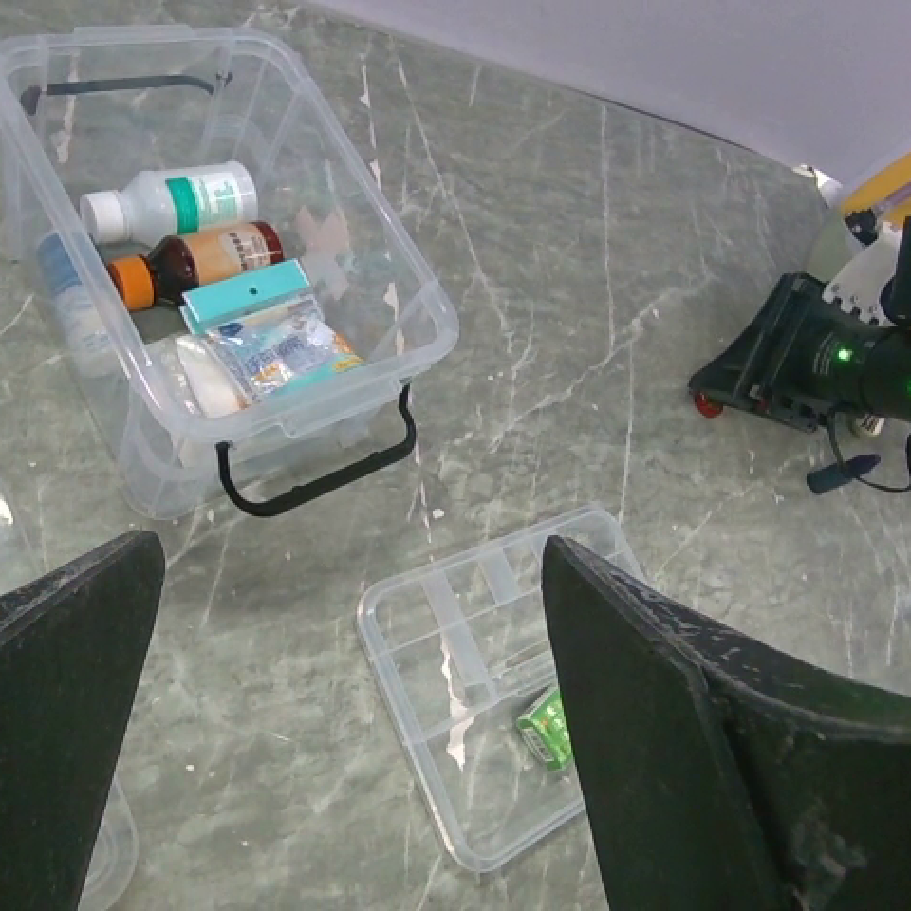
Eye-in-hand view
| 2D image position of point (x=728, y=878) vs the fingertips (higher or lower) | lower |
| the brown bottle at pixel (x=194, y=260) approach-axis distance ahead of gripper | 27.5 cm |
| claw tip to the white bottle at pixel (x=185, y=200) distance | 35.6 cm |
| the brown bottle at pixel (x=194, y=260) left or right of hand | left |
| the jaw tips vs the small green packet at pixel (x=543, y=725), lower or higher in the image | higher |
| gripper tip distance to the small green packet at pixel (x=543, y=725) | 31.8 cm |
